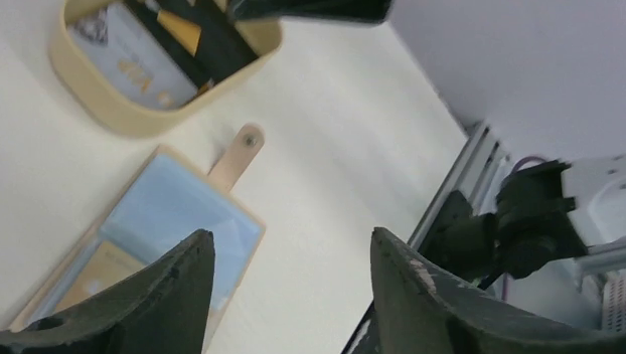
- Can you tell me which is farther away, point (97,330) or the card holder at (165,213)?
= card holder at (165,213)
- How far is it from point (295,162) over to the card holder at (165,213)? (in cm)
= 14.4
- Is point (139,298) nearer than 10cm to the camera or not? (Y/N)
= Y
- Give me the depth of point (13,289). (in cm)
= 22.3
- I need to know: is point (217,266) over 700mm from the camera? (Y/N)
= N
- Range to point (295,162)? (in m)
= 0.398
